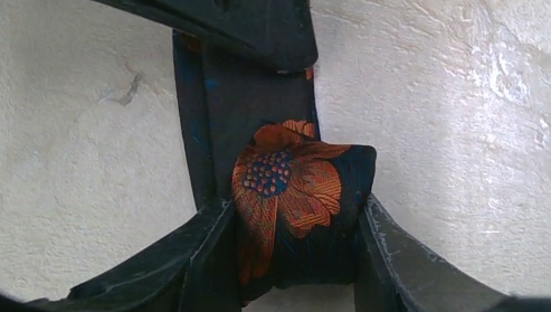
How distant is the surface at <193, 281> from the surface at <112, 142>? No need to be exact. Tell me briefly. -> Close to 10 cm.
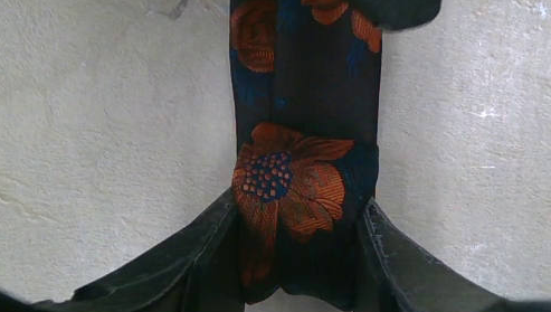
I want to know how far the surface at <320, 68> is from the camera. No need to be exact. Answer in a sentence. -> It's 14 cm away.
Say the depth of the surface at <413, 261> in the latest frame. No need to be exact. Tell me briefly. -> Roughly 9 cm from the viewpoint.
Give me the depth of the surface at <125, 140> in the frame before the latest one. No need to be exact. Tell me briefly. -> 17 cm, roughly.
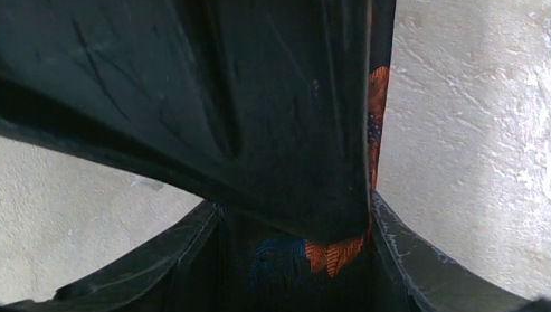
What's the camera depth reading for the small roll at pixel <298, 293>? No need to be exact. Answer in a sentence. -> It's 12 cm away.
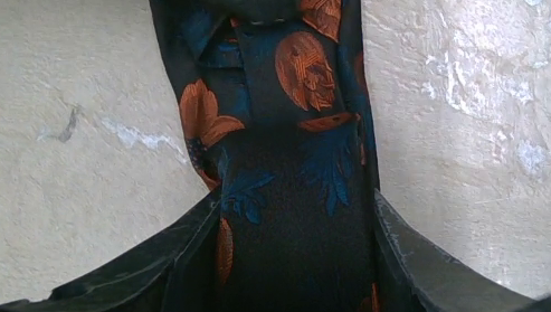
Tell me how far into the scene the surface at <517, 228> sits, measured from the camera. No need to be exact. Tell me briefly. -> 15 cm or so.
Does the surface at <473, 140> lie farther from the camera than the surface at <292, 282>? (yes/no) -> yes
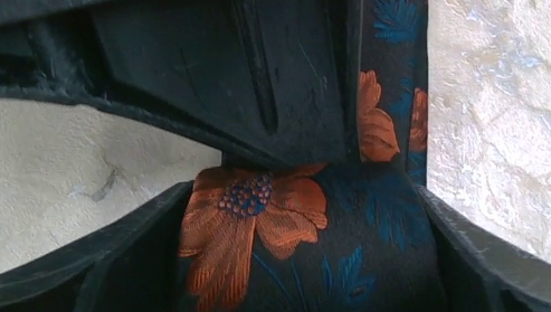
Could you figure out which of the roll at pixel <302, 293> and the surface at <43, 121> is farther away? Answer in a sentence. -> The surface at <43, 121> is the more distant one.
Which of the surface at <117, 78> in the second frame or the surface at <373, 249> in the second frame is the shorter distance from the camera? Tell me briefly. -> Going with the surface at <373, 249> in the second frame.
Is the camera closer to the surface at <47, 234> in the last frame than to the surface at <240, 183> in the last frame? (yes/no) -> no
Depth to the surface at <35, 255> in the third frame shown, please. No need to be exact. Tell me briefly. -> Maybe 17 cm.
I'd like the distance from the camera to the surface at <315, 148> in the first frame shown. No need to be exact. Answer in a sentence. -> Its depth is about 13 cm.
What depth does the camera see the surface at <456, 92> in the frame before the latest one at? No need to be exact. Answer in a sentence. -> The surface at <456, 92> in the frame before the latest one sits about 15 cm away.
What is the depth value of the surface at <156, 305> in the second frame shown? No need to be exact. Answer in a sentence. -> The surface at <156, 305> in the second frame shown sits about 7 cm away.
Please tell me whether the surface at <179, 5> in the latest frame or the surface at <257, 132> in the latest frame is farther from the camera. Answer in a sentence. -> The surface at <257, 132> in the latest frame is further.
